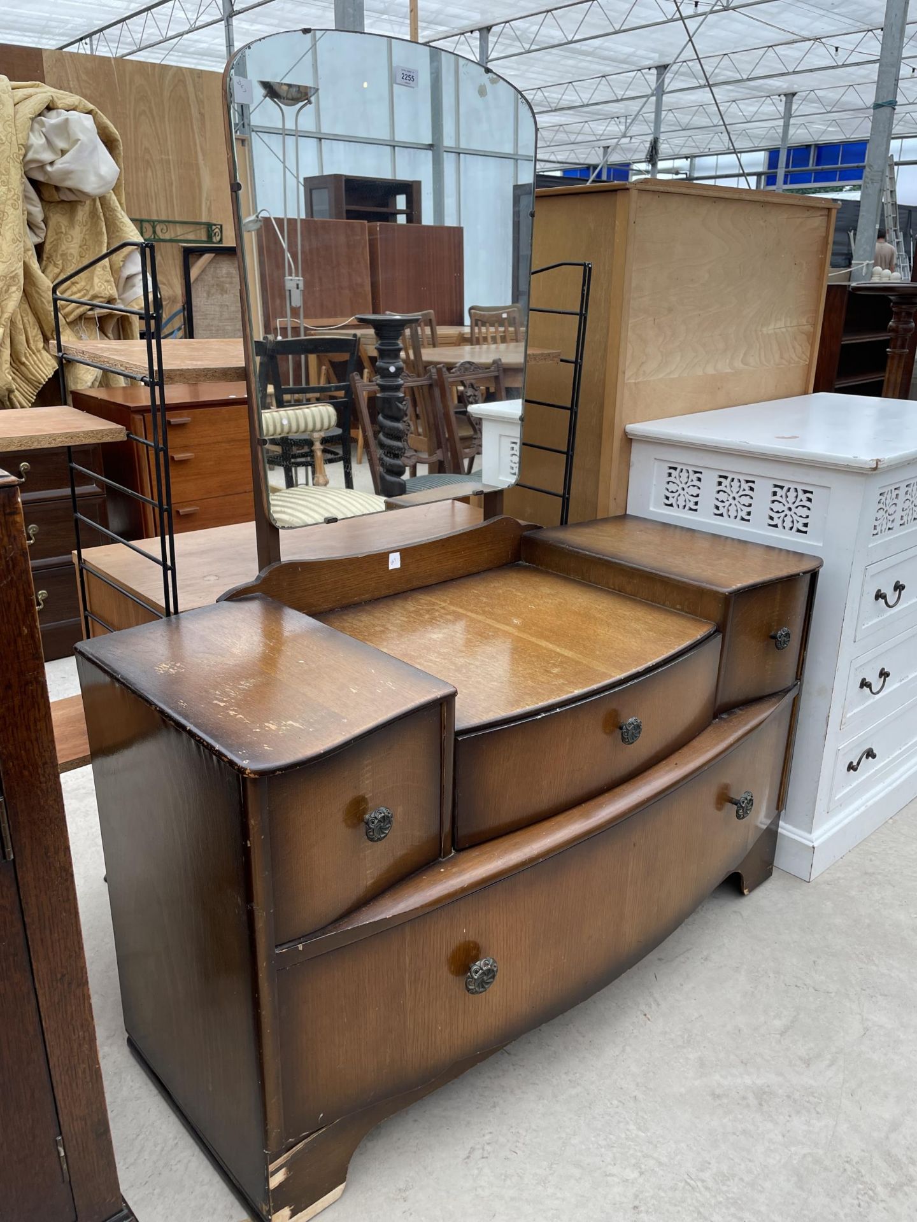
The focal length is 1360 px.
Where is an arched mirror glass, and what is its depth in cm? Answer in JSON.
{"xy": [381, 269], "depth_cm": 230.3}
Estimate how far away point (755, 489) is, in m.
2.739
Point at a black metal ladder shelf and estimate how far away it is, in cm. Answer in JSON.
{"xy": [151, 446], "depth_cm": 224.3}
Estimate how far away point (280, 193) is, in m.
2.087
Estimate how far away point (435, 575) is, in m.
2.596
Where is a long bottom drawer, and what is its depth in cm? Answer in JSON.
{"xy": [523, 928], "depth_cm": 214.0}
